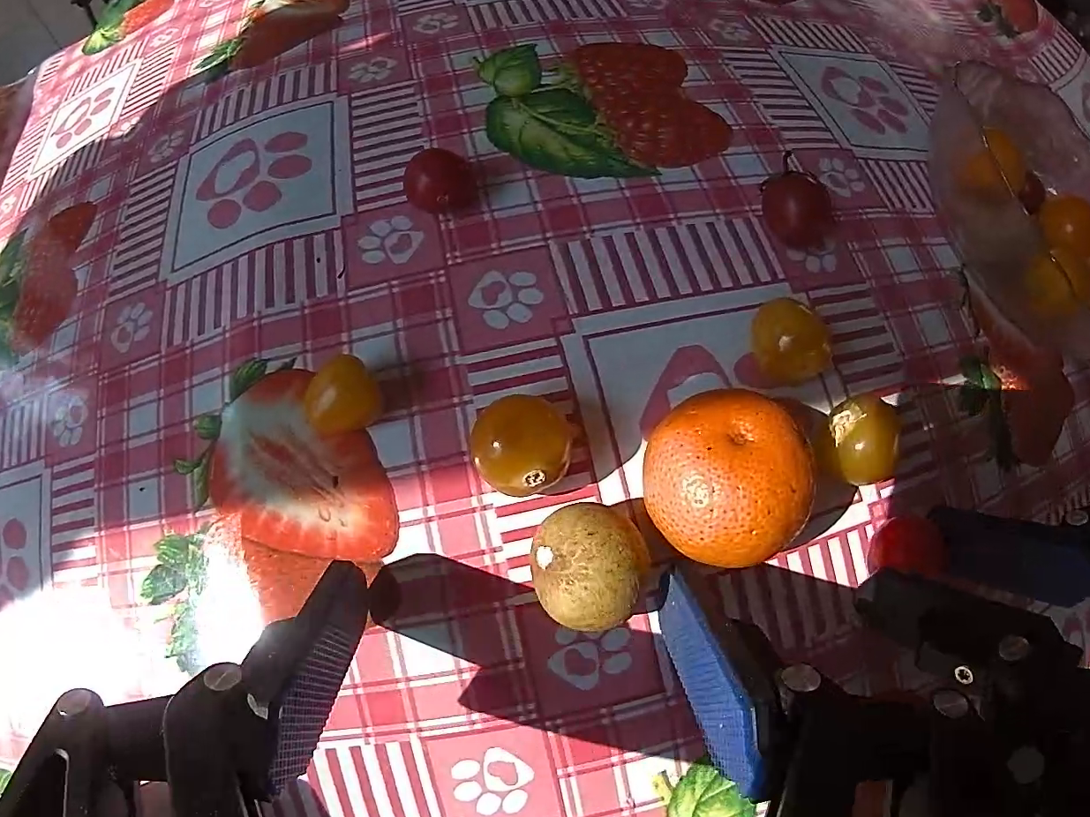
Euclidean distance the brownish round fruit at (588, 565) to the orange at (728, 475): 0.033m
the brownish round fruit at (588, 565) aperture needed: 0.026m
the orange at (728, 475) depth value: 0.099m
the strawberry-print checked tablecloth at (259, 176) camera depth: 0.166m
